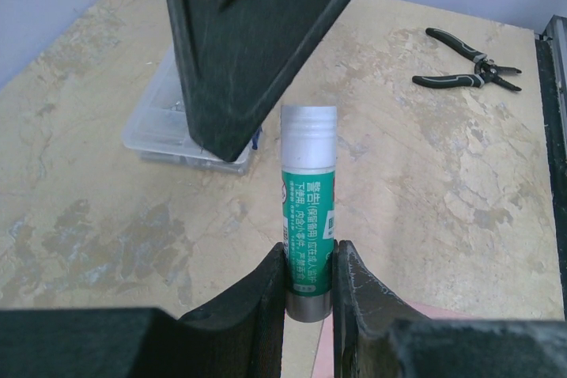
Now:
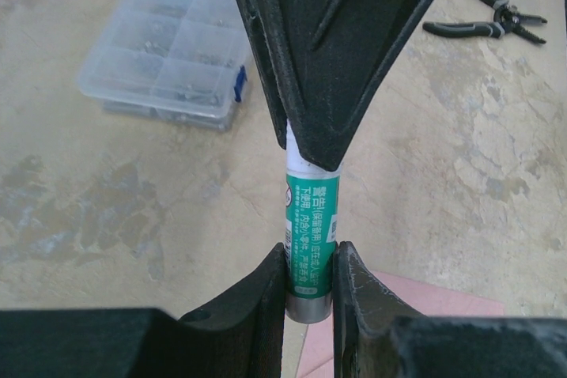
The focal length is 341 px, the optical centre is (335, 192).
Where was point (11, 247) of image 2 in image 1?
[63, 277]
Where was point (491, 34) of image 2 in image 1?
[472, 84]
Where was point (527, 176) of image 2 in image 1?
[510, 207]
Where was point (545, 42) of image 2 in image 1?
[520, 89]
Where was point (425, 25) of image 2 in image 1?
[414, 78]
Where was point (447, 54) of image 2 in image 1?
[434, 103]
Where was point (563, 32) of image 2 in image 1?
[536, 80]
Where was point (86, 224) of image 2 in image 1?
[125, 257]
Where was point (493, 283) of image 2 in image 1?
[484, 303]
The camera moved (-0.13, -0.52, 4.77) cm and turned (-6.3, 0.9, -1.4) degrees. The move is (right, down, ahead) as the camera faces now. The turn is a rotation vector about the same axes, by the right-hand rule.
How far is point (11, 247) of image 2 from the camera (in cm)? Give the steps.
Match in image 1: (63, 277)
Lens distortion: small
Without the rotation = (63, 277) rotated by (6.3, -0.9, 1.4) degrees = (58, 232)
Shift in x = 58 - 11 = 47 px
Pixels from centre = 58 - 335 = -277 px
Depth = (focal length * move right - pixels from centre * move ahead) / shift = (341 * (-0.13) - (-277) * 4.77) / 47 = (-44.33 - (-1321.29)) / 47 = 1276.96 / 47 = 27.2 cm
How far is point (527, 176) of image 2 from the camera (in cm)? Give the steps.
Match in image 1: (510, 207)
Lens distortion: small
Without the rotation = (510, 207) rotated by (6.3, -0.9, 1.4) degrees = (503, 174)
Shift in x = 503 - 527 = -24 px
Pixels from centre = 503 - 335 = 168 px
Depth = (focal length * move right - pixels from centre * move ahead) / shift = (341 * (-0.13) - 168 * 4.77) / (-24) = (-44.33 - 801.36) / (-24) = -845.69 / (-24) = 35.2 cm
